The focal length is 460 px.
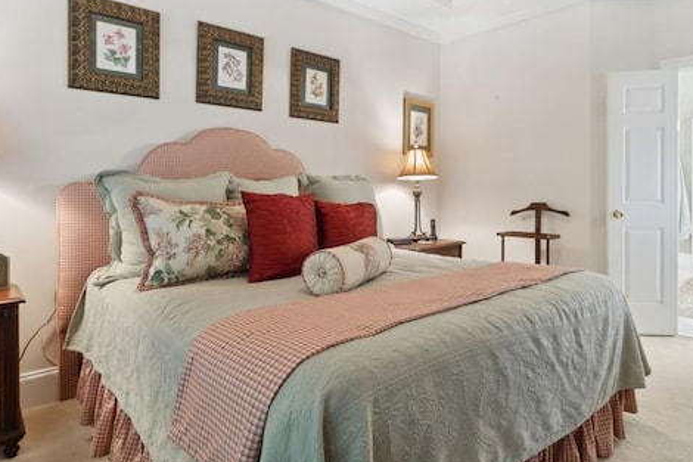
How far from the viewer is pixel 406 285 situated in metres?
1.84

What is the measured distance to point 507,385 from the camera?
4.46 feet

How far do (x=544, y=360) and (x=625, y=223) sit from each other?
8.24ft

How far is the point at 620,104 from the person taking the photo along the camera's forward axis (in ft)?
11.0

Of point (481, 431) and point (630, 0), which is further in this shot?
point (630, 0)

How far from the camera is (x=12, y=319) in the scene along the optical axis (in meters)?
1.97

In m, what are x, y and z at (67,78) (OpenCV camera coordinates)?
(-1.45, -0.79, 2.43)

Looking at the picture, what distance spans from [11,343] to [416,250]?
7.91ft

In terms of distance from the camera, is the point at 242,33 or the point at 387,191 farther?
the point at 387,191

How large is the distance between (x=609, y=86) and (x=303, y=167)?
2426mm

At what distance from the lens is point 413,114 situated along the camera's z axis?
420cm

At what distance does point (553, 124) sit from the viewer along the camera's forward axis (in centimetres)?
370

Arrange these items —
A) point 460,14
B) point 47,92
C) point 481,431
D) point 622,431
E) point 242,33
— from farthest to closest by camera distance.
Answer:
point 460,14, point 242,33, point 47,92, point 622,431, point 481,431

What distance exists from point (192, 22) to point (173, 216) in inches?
58.2

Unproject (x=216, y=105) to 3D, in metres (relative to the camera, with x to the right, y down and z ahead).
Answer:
(-0.83, -0.81, 2.96)

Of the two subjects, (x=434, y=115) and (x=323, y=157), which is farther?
(x=434, y=115)

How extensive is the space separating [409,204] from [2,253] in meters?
2.99

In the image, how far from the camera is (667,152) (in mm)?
3314

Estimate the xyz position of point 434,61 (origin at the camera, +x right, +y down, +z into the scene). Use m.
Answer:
(0.86, -1.67, 4.39)

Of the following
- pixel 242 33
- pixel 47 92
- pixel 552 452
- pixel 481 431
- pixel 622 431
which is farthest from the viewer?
pixel 242 33

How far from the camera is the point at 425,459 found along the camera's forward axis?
1.11 meters

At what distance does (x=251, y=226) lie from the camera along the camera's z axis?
2103 millimetres

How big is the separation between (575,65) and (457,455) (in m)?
3.38
